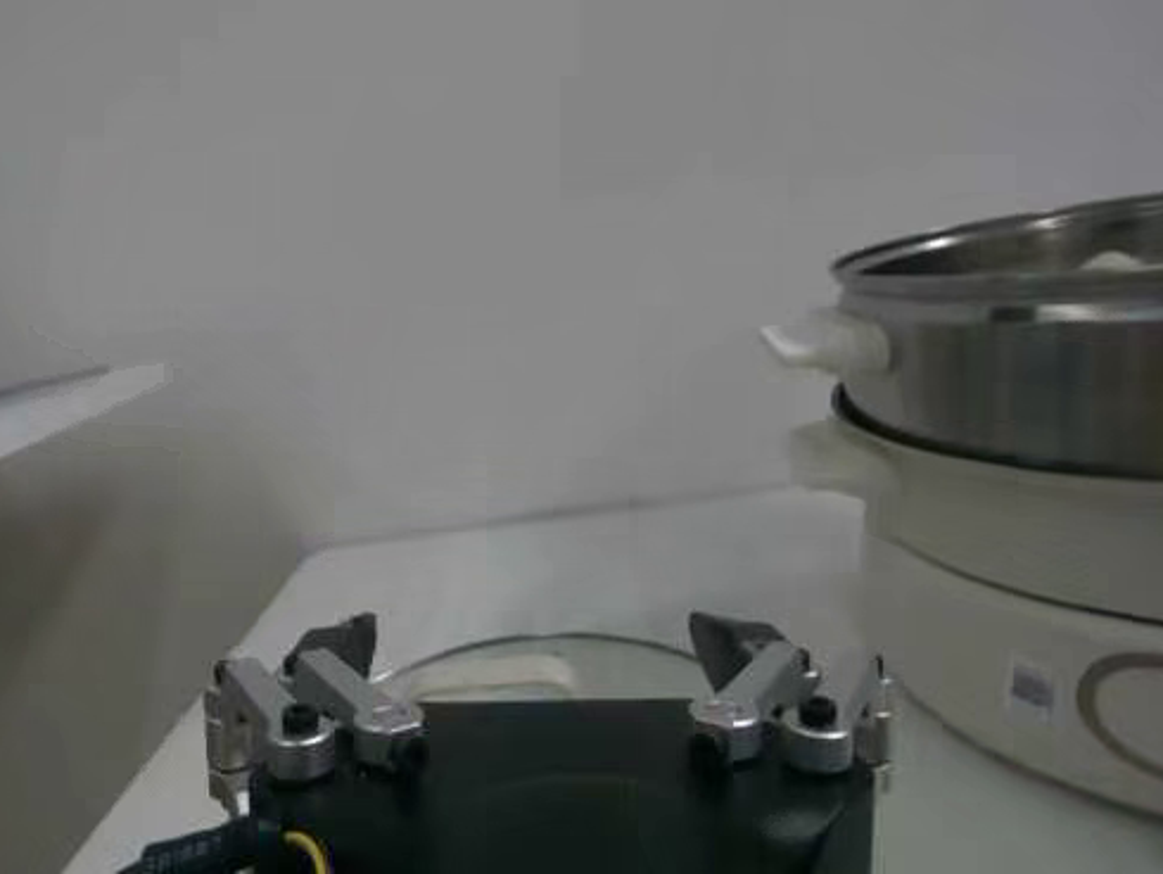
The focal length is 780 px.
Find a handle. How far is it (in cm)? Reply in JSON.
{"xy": [836, 345], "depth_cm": 35.5}
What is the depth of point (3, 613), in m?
0.828
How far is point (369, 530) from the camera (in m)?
0.765
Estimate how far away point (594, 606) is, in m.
0.557
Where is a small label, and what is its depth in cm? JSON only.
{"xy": [1033, 687], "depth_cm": 31.7}
